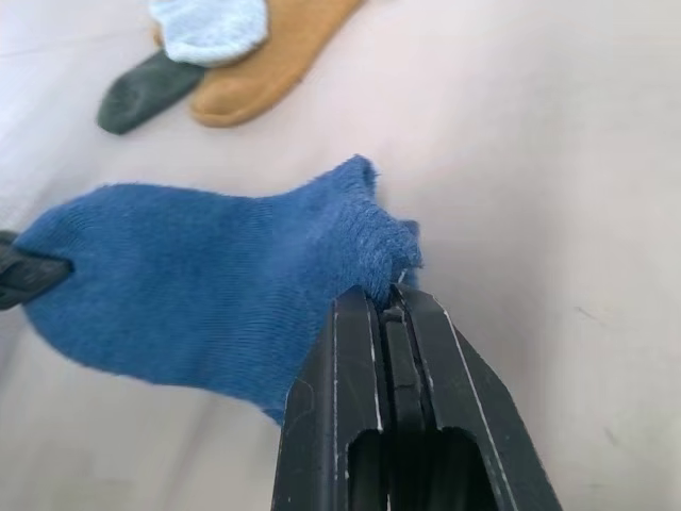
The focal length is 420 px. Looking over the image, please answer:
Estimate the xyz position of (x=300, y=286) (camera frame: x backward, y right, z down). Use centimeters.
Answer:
(-12.7, -1.1, 0.9)

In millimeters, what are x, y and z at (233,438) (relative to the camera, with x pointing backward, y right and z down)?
(-146, -36, 63)

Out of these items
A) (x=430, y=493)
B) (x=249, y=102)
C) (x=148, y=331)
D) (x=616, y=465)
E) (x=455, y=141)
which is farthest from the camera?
(x=249, y=102)

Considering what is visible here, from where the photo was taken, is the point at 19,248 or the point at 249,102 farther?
the point at 249,102

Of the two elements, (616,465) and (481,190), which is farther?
(481,190)

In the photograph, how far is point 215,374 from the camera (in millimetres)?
135

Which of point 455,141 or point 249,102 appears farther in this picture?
point 249,102

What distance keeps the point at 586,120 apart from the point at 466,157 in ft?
0.161

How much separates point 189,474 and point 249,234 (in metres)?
0.087

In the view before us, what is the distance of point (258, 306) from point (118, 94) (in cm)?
24.4

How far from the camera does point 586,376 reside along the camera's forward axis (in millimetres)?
124

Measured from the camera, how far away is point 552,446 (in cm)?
11.8

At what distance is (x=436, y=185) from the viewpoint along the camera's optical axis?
176mm

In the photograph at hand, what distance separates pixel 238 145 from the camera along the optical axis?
234 millimetres

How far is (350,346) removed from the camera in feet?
0.223

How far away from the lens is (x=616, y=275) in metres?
0.136

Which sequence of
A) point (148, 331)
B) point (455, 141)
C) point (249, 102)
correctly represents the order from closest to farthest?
point (148, 331) < point (455, 141) < point (249, 102)

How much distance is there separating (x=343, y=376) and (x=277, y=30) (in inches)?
10.39

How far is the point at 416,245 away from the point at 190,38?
260 millimetres

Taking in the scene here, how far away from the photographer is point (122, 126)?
277 mm

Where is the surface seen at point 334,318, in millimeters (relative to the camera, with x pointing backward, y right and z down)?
(-74, 0, 11)

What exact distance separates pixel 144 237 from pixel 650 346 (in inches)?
6.80

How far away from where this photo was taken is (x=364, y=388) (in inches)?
2.40
